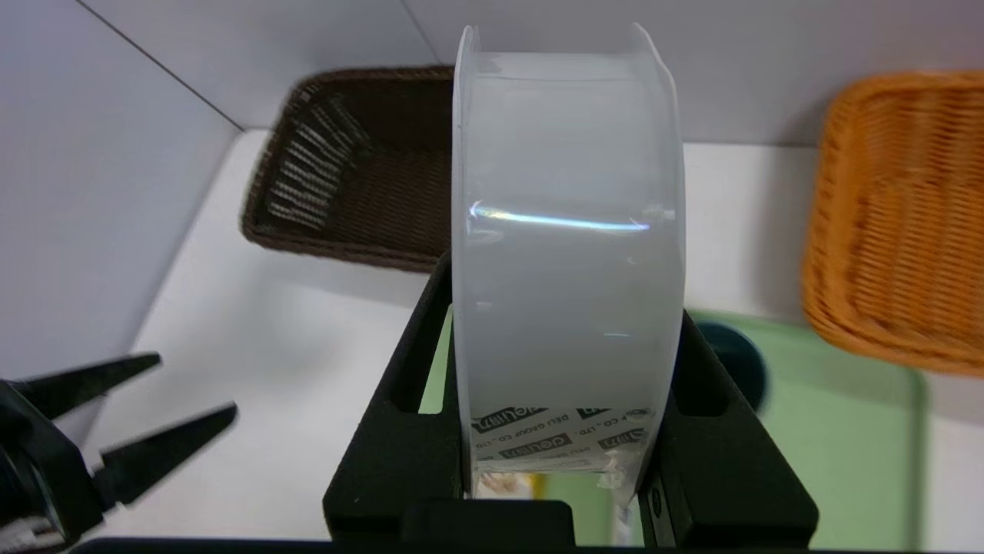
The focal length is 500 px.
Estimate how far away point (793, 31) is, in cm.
33.0
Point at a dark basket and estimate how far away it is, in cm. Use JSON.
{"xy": [350, 189], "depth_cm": 58.7}
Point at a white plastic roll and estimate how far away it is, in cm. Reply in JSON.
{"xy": [569, 148], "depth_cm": 7.2}
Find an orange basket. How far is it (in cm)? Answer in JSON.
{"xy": [893, 268], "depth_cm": 36.3}
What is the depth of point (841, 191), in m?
0.335
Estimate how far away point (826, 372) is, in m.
0.361
